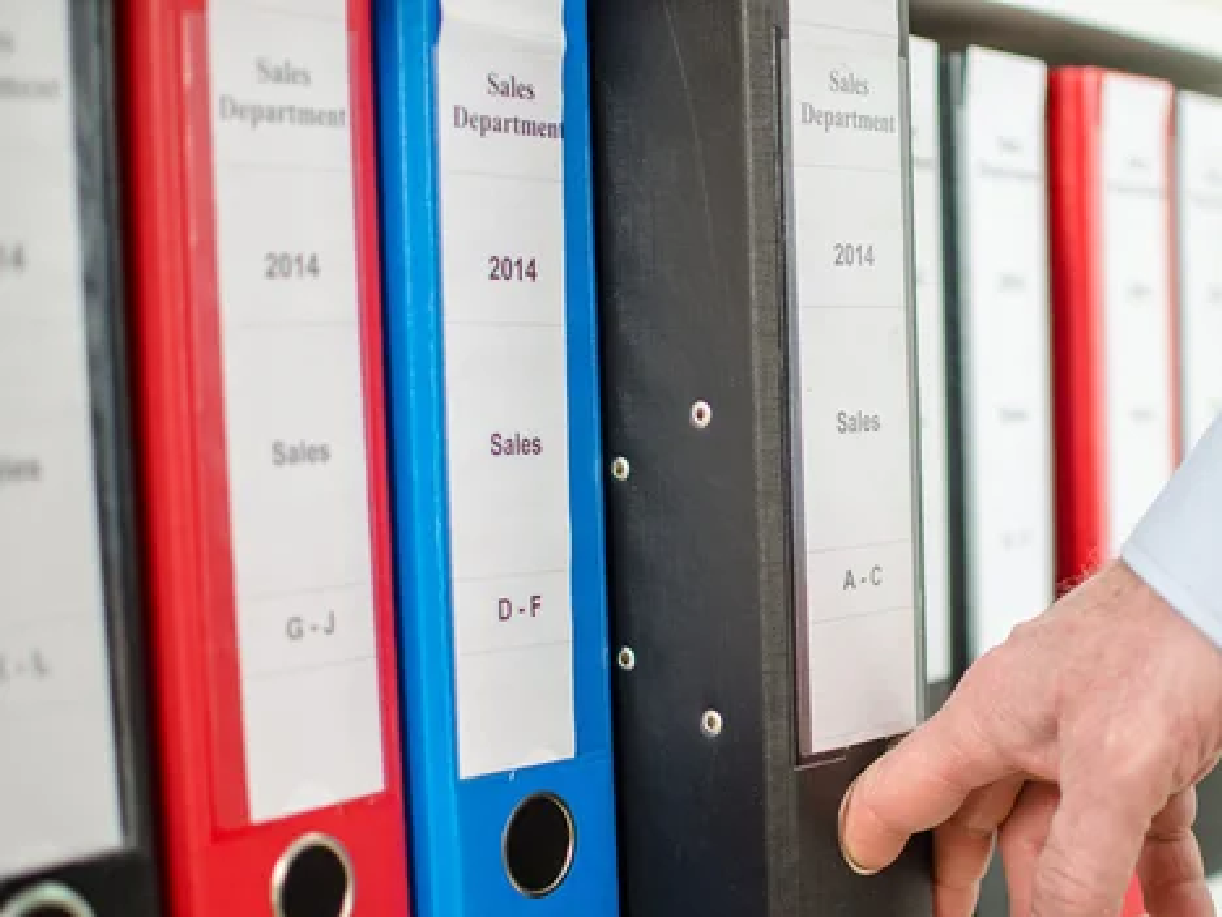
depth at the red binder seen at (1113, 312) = 0.85 m.
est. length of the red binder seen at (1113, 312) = 0.33 m.
